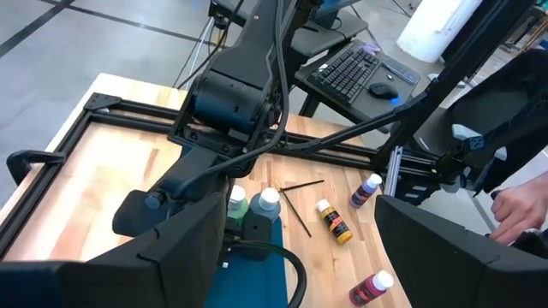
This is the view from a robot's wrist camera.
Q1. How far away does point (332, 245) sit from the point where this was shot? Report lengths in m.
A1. 0.582 m

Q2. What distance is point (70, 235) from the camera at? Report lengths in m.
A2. 0.443 m

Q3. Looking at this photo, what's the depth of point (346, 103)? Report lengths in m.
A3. 0.862 m

